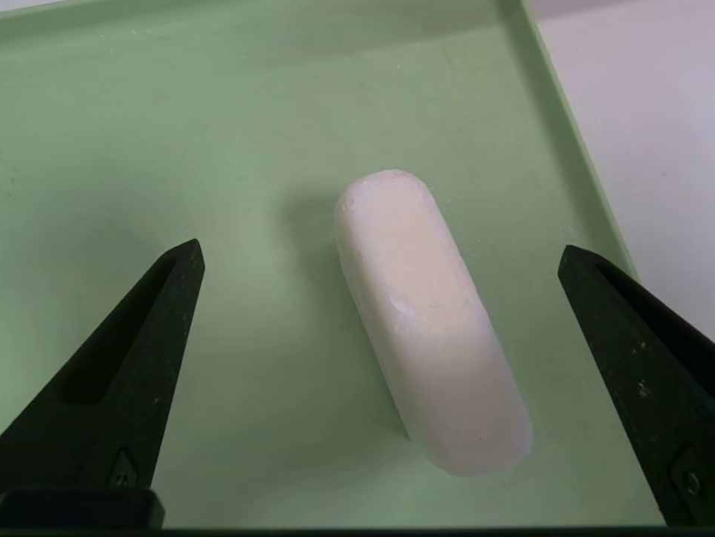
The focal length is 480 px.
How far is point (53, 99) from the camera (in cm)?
19.7
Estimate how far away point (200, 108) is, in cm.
20.0
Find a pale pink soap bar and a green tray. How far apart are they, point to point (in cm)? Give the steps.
Pale pink soap bar: pixel (451, 384), depth ≈ 12.4 cm
Green tray: pixel (99, 130), depth ≈ 19.5 cm
Difference in the image plane ≈ 15.4 cm
Depth difference = 19.5 - 12.4 = 7.1 cm
Straight-line distance = √(difference in the image plane² + depth difference²) = √(15.4² + 7.1²) = 17.0 cm
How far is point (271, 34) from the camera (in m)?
0.209
